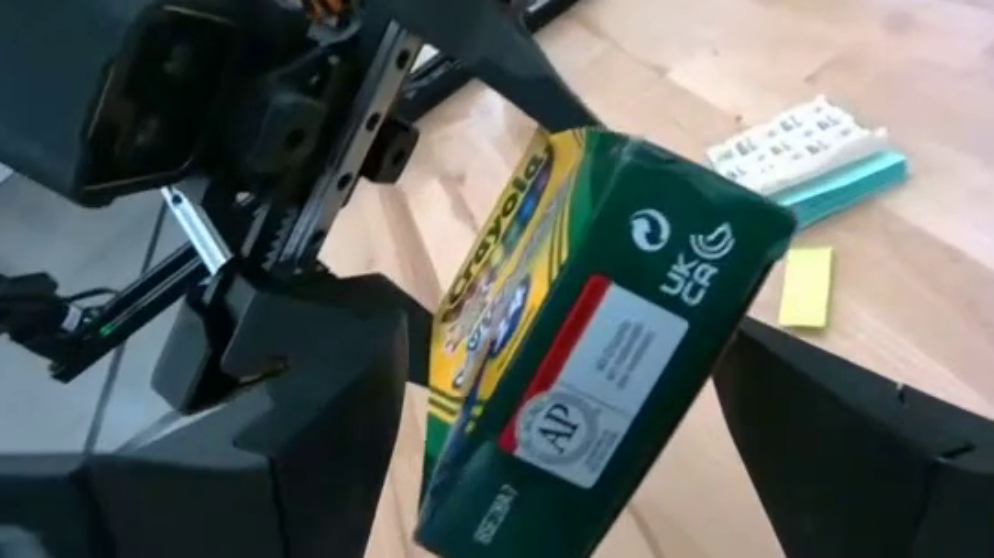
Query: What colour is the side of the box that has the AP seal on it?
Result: That side of the box is dark green.
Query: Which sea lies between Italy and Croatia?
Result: The Adriatic Sea
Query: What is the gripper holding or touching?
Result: The gripper appears to be holding a Crayola box.
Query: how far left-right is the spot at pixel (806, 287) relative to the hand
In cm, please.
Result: 13.8 to the right
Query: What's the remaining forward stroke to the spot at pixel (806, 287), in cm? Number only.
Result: 16.3
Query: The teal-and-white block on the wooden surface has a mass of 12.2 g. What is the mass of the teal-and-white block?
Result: The teal-and-white block has a mass of 12.2 g.
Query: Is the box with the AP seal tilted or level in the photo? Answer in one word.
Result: Tilted
